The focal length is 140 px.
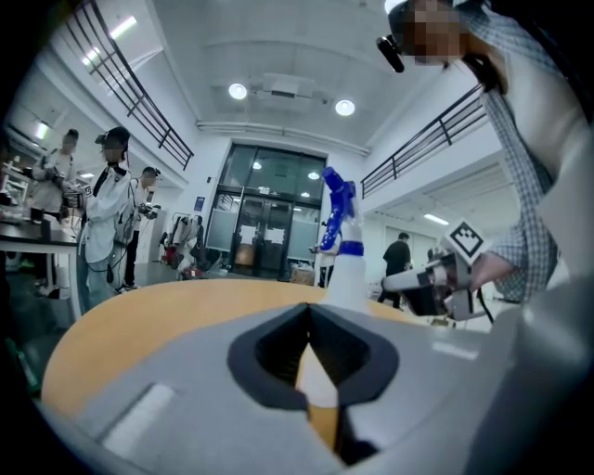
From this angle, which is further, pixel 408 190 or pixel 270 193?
pixel 270 193

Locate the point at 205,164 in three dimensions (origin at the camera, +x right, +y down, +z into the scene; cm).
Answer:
(-255.2, -193.4, 312.7)

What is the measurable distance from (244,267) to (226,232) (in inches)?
41.12

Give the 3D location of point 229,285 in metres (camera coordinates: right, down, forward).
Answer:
(-0.312, 0.220, 0.566)

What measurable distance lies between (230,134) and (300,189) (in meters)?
2.691

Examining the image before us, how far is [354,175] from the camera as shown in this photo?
3833mm

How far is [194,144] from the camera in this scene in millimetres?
2937

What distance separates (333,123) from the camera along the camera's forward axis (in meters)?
3.146

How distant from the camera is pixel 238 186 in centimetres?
358.6

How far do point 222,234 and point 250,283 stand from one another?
333.5 centimetres

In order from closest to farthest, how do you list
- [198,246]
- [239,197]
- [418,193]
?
[418,193], [198,246], [239,197]

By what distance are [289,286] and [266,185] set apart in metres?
3.569

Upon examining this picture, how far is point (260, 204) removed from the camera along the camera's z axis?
3.675 m

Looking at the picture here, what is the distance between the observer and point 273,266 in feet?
11.661

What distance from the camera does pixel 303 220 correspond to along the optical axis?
381.8 cm

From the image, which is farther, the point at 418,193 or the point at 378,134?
the point at 378,134

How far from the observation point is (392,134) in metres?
2.673
